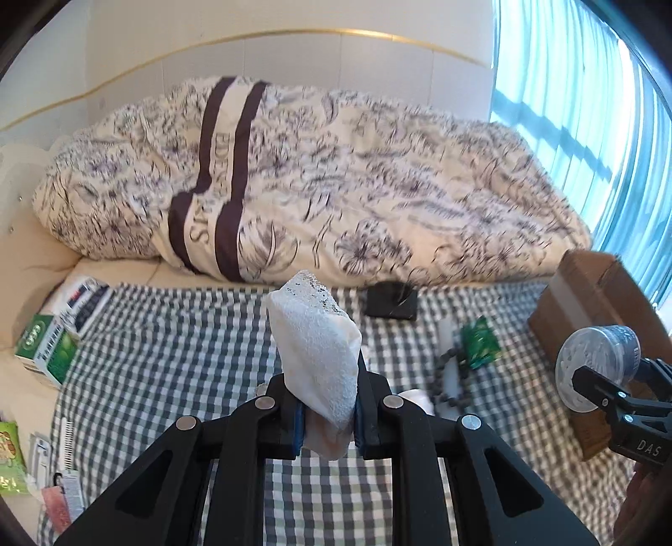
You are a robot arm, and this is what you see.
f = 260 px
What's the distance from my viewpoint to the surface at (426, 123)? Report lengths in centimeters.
53.5 centimeters
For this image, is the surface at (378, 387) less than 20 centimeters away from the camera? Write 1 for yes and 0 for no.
1
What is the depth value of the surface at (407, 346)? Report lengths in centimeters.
32.5 centimeters
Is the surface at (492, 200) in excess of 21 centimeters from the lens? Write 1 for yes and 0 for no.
1
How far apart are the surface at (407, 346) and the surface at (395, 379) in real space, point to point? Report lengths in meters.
0.051 meters
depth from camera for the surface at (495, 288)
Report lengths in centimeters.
39.2 centimeters
